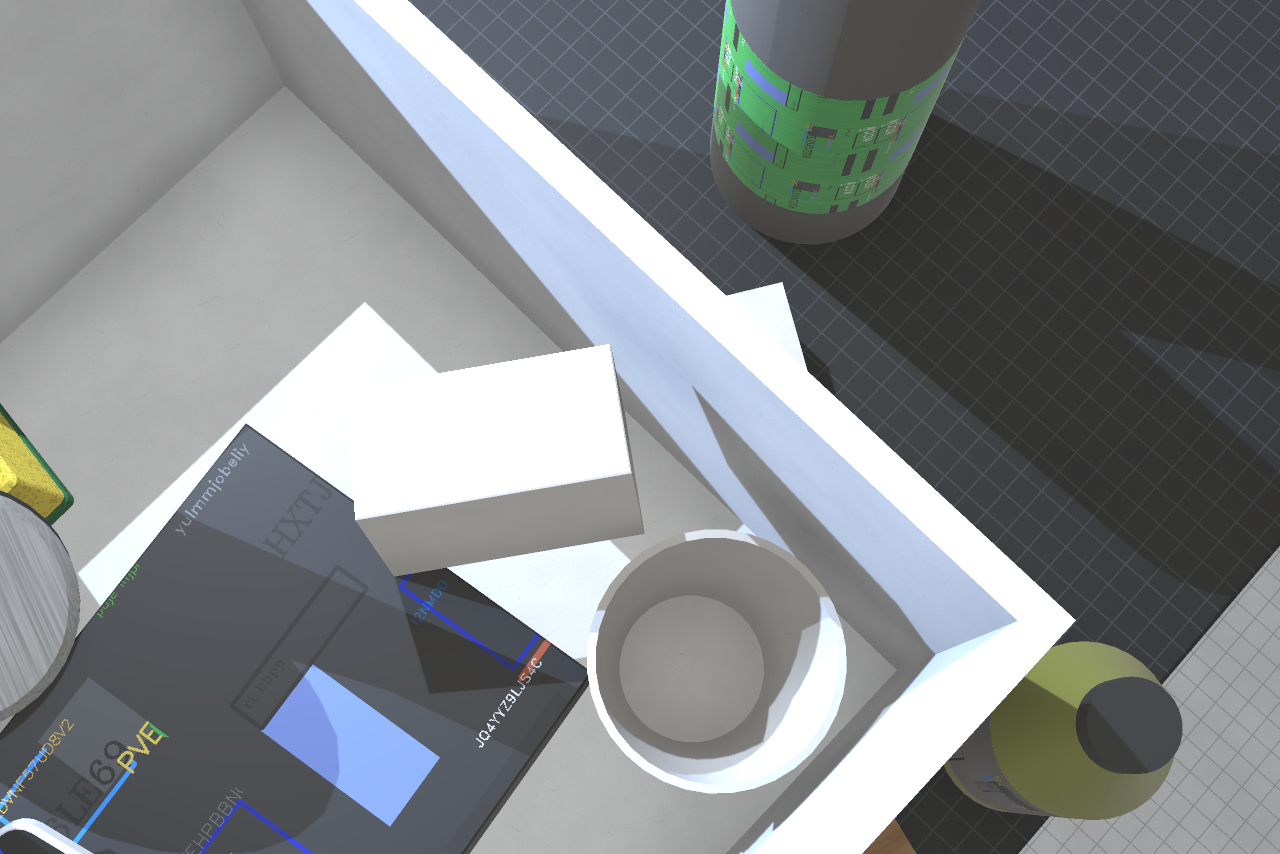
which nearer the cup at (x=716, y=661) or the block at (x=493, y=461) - the block
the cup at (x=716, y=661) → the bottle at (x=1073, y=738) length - 15.9 cm
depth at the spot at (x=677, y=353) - 52.8 cm
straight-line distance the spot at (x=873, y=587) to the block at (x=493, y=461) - 15.1 cm
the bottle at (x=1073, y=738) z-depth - 51.7 cm
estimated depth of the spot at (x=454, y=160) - 56.5 cm
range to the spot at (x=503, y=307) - 70.1 cm
